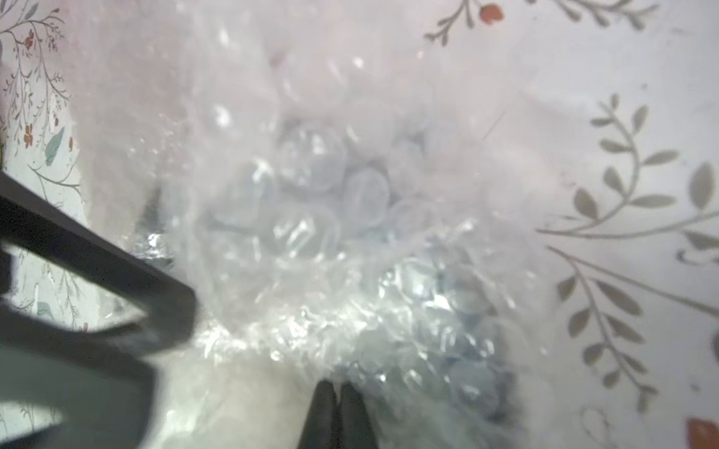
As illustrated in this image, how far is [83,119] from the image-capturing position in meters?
0.201

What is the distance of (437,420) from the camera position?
0.096m

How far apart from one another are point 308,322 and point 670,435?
0.087 m

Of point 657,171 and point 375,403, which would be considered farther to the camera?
point 375,403

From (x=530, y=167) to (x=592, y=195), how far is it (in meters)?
0.014

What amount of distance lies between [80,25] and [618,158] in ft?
0.965

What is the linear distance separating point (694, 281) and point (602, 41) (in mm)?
52

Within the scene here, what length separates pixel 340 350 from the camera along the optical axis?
10.6 centimetres

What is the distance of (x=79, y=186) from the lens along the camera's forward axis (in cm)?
20.3

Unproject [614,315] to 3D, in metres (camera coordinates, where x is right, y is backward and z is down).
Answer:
(0.056, -0.080, 0.018)

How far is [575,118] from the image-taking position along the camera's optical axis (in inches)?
3.32

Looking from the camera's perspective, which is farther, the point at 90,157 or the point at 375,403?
the point at 90,157

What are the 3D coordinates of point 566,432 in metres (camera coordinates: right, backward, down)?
(0.047, -0.084, 0.044)

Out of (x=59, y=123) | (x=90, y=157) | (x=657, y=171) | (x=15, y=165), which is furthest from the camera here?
(x=15, y=165)

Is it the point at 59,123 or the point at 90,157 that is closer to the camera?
the point at 90,157

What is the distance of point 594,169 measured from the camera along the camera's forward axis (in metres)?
0.082

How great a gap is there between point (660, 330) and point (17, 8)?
1.488 ft

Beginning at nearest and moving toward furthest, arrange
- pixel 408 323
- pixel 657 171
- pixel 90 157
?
pixel 657 171 < pixel 408 323 < pixel 90 157

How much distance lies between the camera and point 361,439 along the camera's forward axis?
0.074 metres

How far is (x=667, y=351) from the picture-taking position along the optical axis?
76 millimetres

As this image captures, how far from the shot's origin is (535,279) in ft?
0.287

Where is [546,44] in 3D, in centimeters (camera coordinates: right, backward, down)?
(4.6, -8.7, -4.2)

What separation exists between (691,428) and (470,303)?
0.045 metres
